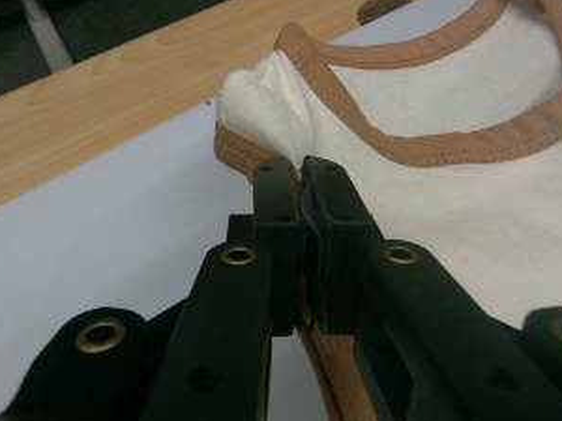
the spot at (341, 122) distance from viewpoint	156 millimetres
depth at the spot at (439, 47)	200 millimetres
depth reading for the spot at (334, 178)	101 millimetres
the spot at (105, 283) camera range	159 millimetres
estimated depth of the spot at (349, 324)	87 millimetres
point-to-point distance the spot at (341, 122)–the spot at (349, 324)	91 millimetres
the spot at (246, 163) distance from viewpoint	134 millimetres
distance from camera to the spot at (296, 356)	146 millimetres
